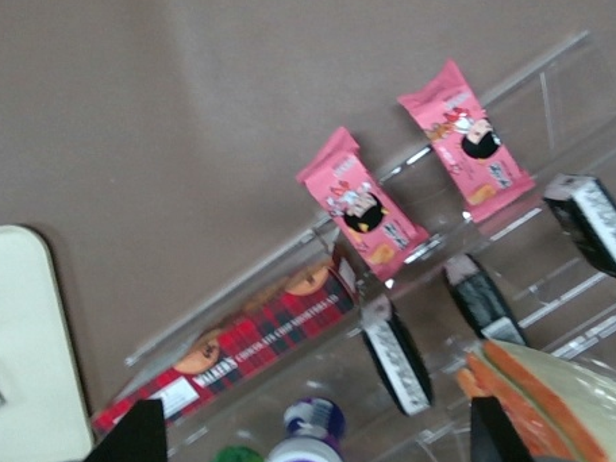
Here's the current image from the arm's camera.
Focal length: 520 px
Input: What is the depth value of the surface at x=374, y=230? Measure in inches. A rough figure will do. Don't use digits.
Output: Seventeen inches.
Input: For this image, is the surface at x=60, y=341 less than 50 inches away from the camera?
Output: Yes.
Input: Is the surface at x=338, y=24 more remote from the camera than the surface at x=369, y=318?
Output: Yes.
Input: Work out whether the surface at x=52, y=7 or the surface at x=364, y=203 is the more distant one.
Output: The surface at x=52, y=7.
Input: Estimate, in the real 3D scene, the distance from the surface at x=364, y=203 to the surface at x=60, y=341. Measure in inches. A rough figure will do. Don't use digits.
Output: Fourteen inches.
Input: How far from the camera would you say the surface at x=553, y=158 is? Measure in inches. A rough figure will do. Don't use digits.
Output: Eighteen inches.
Input: how far away is the surface at x=374, y=230 from the surface at x=369, y=318
Measure in inches. A rough figure will do. Don't use digits.
Output: Three inches.
